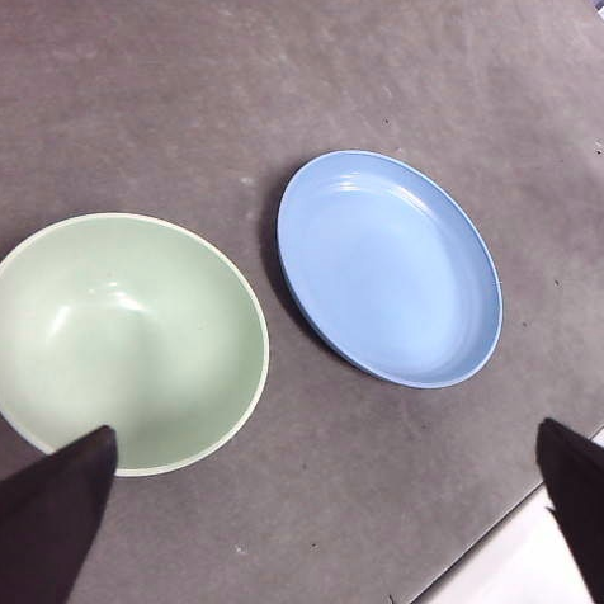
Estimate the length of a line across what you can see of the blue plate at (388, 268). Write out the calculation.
Physical size ≈ 19.7 cm
Edge pixels: (295, 175), (483, 364)
Apparent size = √((483 - 295)² + (364 - 175)²) = 267 px
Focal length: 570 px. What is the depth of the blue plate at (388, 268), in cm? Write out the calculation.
Depth = focal length · physical size / apparent size = 570 · 19.7 / 267 = 42.1 cm
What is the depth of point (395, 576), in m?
0.347
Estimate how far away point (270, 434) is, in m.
0.349
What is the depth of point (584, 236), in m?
0.620
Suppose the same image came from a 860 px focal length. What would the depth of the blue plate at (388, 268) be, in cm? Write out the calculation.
Depth = focal length · physical size / apparent size = 860 · 19.7 / 267 = 63.5 cm
